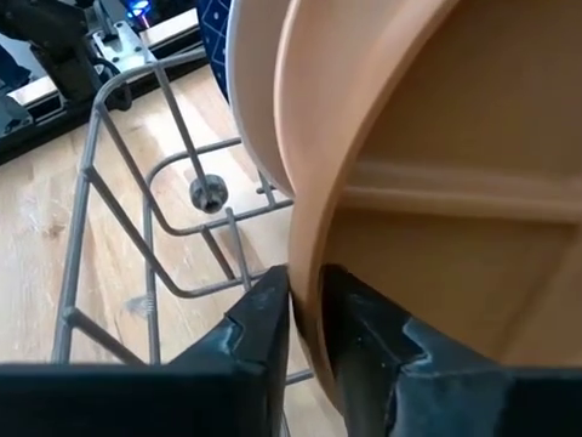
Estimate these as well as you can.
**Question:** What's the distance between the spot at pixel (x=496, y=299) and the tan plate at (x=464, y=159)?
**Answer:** Roughly 48 millimeters

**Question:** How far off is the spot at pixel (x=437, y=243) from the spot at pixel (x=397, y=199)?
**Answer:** Roughly 22 millimeters

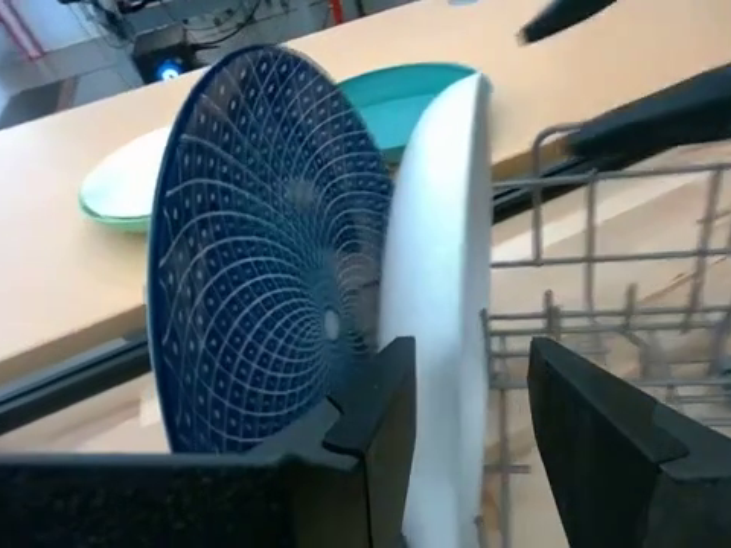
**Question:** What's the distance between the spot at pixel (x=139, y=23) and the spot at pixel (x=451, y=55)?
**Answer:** Roughly 2392 millimeters

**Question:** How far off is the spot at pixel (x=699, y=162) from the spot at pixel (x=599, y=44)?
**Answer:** Roughly 379 millimeters

